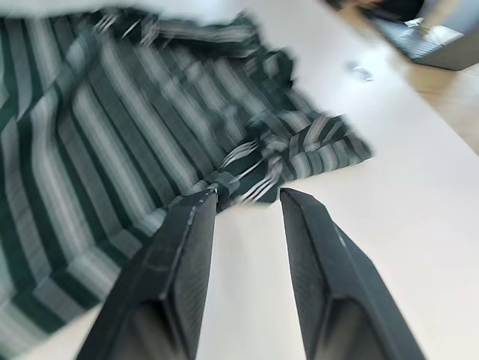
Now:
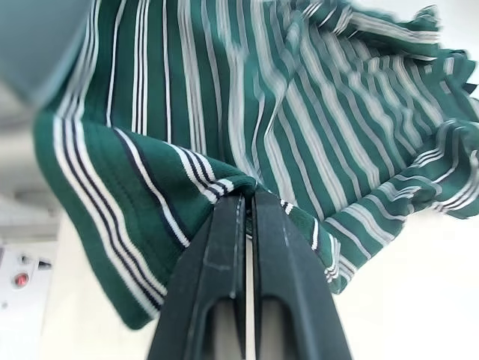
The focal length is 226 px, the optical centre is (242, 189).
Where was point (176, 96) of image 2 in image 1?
out of view
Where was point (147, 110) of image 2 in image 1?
out of view
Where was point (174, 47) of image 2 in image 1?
out of view
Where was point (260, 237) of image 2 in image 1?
on the gripper
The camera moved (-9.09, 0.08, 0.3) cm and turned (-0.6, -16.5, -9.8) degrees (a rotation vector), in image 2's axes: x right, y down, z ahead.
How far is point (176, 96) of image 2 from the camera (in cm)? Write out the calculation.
Match in image 1: out of view, so can't triangulate
Depth ~ 15.4 cm
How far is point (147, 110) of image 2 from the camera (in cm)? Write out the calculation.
Match in image 1: out of view, so can't triangulate
Depth ~ 14.7 cm
